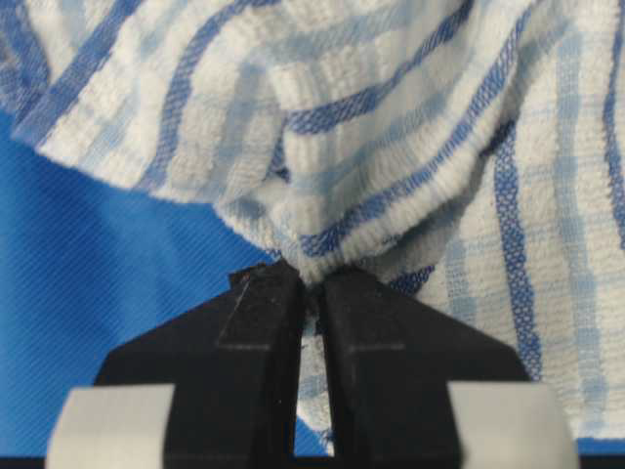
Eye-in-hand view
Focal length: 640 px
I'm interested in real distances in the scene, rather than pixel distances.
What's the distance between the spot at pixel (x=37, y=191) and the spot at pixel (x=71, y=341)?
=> around 0.042 metres
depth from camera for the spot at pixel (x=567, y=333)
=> around 0.158 metres
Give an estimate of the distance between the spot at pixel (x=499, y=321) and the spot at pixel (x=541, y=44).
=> around 0.067 metres
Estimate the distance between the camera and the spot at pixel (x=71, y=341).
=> around 0.175 metres
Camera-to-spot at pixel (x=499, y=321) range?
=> around 0.158 metres
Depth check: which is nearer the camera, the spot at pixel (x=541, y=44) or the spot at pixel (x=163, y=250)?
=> the spot at pixel (x=541, y=44)
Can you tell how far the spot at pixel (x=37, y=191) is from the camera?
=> around 0.172 metres
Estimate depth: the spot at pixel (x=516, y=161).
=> around 0.153 metres
